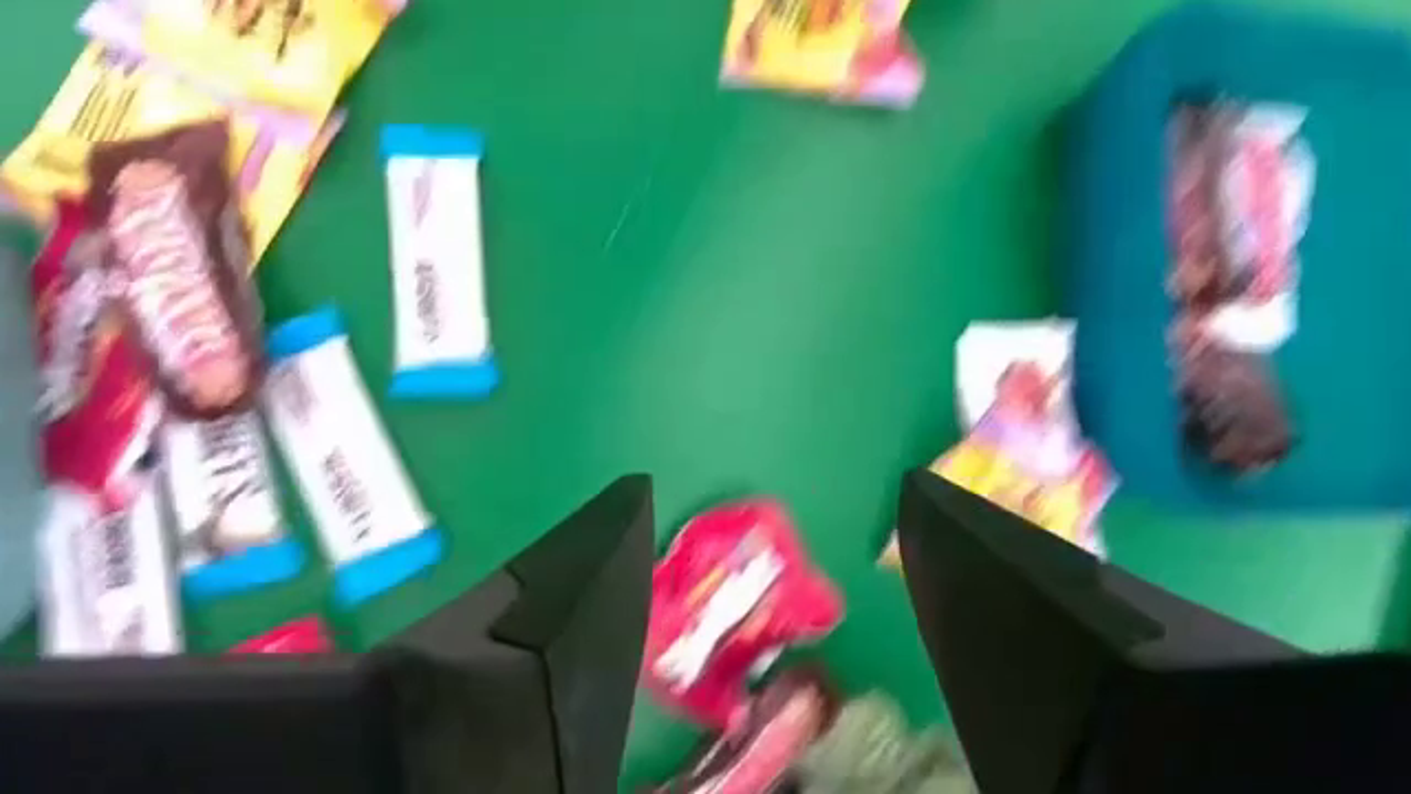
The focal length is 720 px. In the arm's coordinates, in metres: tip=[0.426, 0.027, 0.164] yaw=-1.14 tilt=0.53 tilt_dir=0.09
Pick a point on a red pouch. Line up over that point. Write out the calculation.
Red pouch: pixel (746, 603)
Where the gripper would land: (645, 505)
Offset right in the image ≈ 0.034 m
Offset up in the image ≈ -0.033 m
Image right, in the arm's axes = (cos(yaw), sin(yaw)) = (cos(-1.14), sin(-1.14)) = (0.418, -0.909)
Image up, in the arm's axes = (-sin(yaw), cos(yaw)) = (0.909, 0.418)
Move = offset right × image right + offset up × image up = 0.034 × (0.418, -0.909) + (-0.033) × (0.909, 0.418) = (-0.016, -0.045) m
Target = tip + move = (0.426, 0.027) + (-0.016, -0.045) = (0.410, -0.018) m
Length of the move = √((-0.016)² + (-0.045)²) = 0.048 m
Already lined up (within 0.02 m)? 0.048 ≥ 0.02, so no
